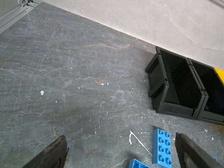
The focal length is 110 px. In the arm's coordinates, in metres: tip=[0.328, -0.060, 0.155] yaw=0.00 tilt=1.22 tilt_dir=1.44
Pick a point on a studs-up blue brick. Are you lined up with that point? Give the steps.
Studs-up blue brick: at (161, 148)
Spot straight below the gripper: (95, 166)
Error right in the image: about 0.132 m
Error up in the image: about 0.030 m
Image right, in the arm's axes = (cos(yaw), sin(yaw)) = (cos(0.00), sin(0.00)) = (1.000, 0.000)
Image up, in the arm's axes = (-sin(yaw), cos(yaw)) = (0.000, 1.000)
Move = error right * image right + error up * image up = 0.132 * (1.000, 0.000) + 0.030 * (0.000, 1.000) = (0.132, 0.030) m
New position = tip + move = (0.328, -0.060) + (0.132, 0.030) = (0.460, -0.030) m
Length of the move = sqrt(0.132^2 + 0.030^2) = 0.135 m
Lined up (within 0.02 m)? 0.135 >= 0.02, so no
